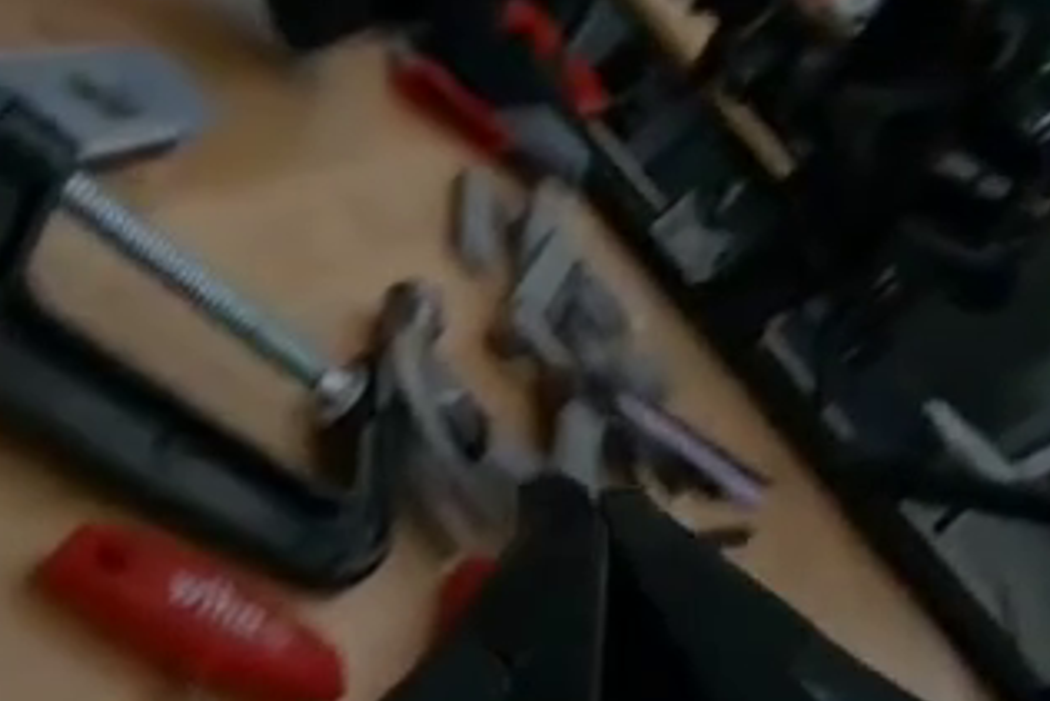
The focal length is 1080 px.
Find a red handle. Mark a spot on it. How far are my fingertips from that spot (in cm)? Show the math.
Where the fingertips would meet: at (589, 537), depth: about 11.0 cm
Red handle: at (167, 602), depth: about 23.7 cm
Forward = object depth - fingertip depth = 23.7 - 11.0 = 12.7 cm
Right of the fingertips: about -8.1 cm
Down from the fingertips: about 3.7 cm
Straight-line distance = sqrt(forward^2 + right^2 + down^2) = sqrt(12.7^2 + (-8.1)^2 + 3.7^2) = 15.5 cm
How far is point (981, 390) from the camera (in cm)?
222.0
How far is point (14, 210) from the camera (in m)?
0.259
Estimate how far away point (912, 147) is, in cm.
54.3
